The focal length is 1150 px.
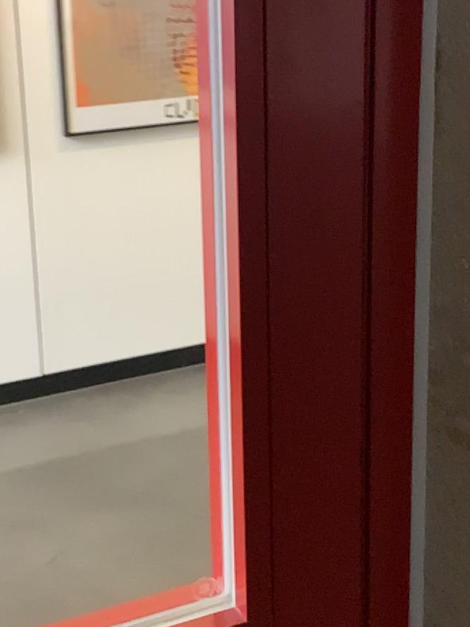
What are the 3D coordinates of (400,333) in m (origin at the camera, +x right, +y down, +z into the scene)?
(0.11, 0.01, 0.80)

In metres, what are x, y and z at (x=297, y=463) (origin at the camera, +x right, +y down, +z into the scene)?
(0.04, 0.10, 0.79)

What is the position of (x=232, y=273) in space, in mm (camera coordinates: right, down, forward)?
(-2, -25, 719)

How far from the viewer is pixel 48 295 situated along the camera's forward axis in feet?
11.9

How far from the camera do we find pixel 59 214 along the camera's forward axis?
355cm

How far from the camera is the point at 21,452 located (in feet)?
11.2

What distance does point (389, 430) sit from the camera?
83cm

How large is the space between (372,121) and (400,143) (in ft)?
0.08

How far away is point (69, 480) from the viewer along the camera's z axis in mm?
3271

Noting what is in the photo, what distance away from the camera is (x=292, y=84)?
0.70 m

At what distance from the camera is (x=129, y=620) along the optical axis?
32.0 inches

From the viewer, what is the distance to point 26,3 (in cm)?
327

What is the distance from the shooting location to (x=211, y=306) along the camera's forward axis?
0.75 m
